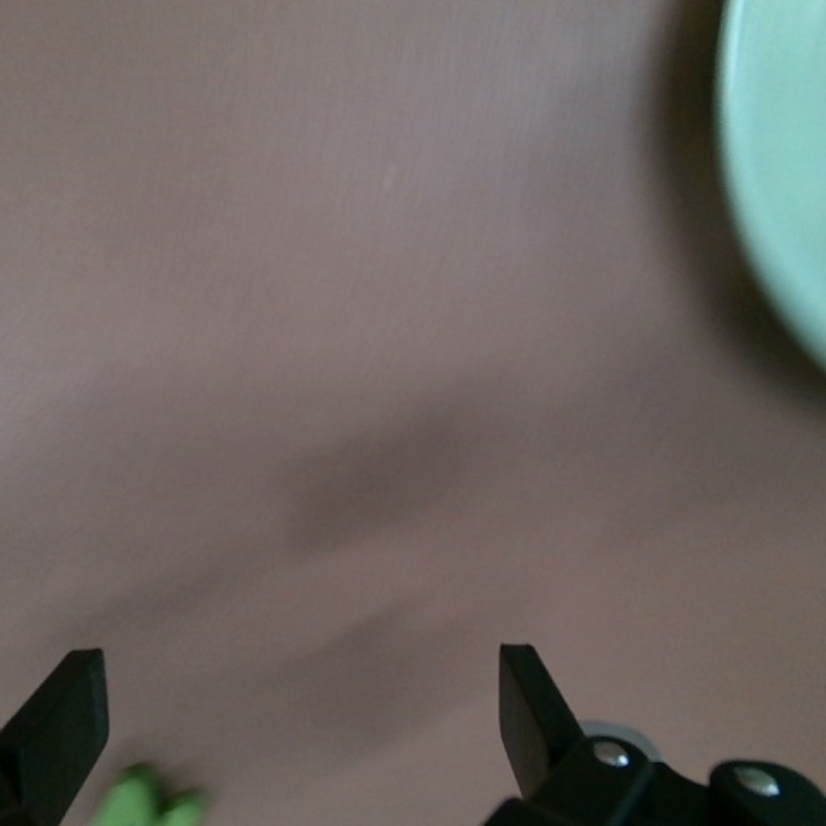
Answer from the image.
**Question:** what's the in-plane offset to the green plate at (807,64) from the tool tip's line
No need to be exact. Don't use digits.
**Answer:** right: fourteen centimetres; up: fifteen centimetres

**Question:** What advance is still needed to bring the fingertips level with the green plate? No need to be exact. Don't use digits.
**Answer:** four centimetres

